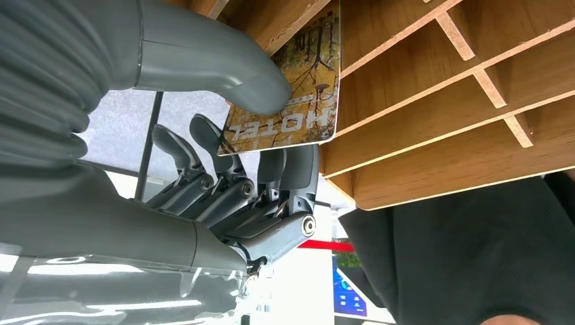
viewer distance to the spot at pixel 342,25 = 10.9 centimetres.
the spot at pixel 346,34 z distance from camera = 10.6 centimetres.
